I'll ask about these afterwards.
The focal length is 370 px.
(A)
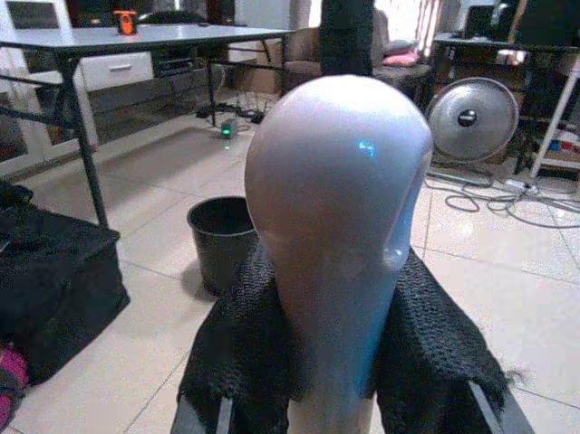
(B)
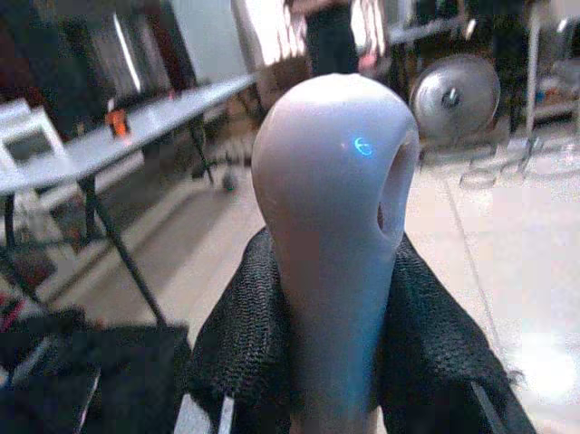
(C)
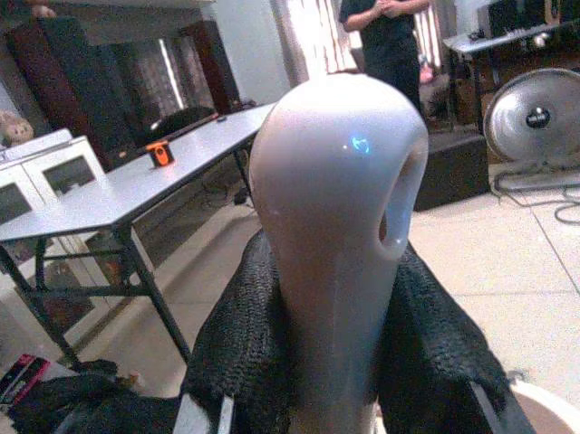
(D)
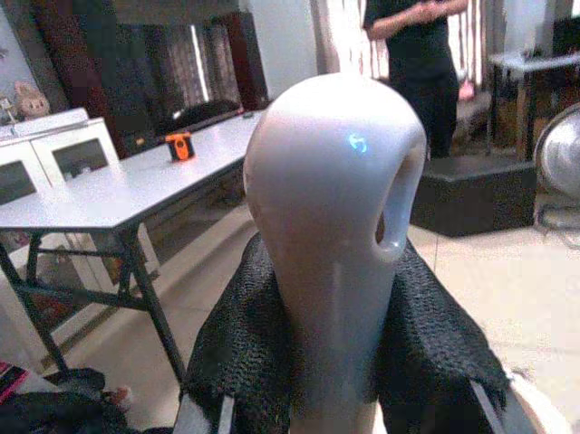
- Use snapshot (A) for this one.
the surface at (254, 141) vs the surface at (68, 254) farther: the surface at (68, 254)
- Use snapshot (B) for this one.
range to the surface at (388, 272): 6.2 centimeters
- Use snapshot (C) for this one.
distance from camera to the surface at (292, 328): 6.6 centimeters
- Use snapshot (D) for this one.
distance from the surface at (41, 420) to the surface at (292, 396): 99.0 centimeters
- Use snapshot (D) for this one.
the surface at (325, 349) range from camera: 6.4 centimeters
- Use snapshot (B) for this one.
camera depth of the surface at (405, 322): 6.7 centimeters
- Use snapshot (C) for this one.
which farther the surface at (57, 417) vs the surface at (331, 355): the surface at (57, 417)
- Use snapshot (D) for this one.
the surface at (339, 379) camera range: 6.8 centimeters
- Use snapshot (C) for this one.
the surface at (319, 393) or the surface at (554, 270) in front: the surface at (319, 393)
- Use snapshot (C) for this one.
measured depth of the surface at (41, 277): 112.2 centimeters
